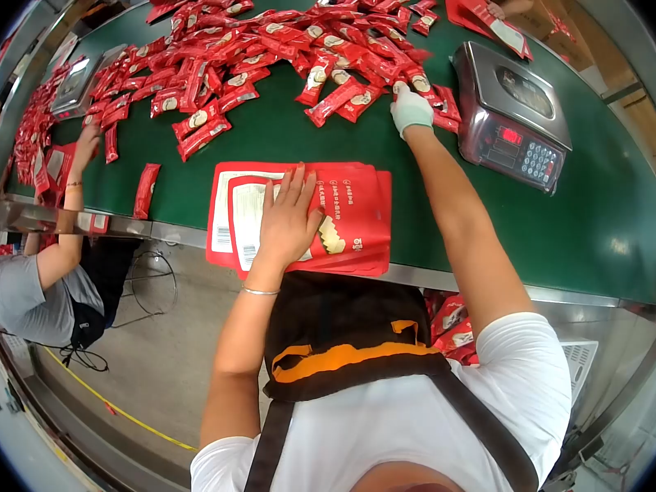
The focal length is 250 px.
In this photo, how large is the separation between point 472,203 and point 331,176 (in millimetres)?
251

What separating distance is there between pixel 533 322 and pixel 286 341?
469mm

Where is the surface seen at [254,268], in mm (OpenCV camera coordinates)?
(-115, 36, 384)

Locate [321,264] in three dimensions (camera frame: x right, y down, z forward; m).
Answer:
(-0.012, 0.033, 0.456)

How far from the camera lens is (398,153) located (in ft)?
1.627

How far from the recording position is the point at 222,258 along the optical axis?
1.535 feet

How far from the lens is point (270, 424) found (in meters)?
0.212

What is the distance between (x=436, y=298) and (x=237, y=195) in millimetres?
577

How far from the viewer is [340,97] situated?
1.510 ft

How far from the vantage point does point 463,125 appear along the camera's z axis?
0.453 m

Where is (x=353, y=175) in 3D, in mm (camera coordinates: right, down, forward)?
(47, -132, 454)

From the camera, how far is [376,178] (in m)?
0.460

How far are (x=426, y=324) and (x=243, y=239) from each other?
0.443 meters

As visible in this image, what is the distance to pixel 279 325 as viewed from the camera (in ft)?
1.787

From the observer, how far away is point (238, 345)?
1.135 feet

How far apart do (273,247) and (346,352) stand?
0.195 metres

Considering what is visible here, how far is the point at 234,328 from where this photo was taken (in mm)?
357

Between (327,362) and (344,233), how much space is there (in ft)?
0.687
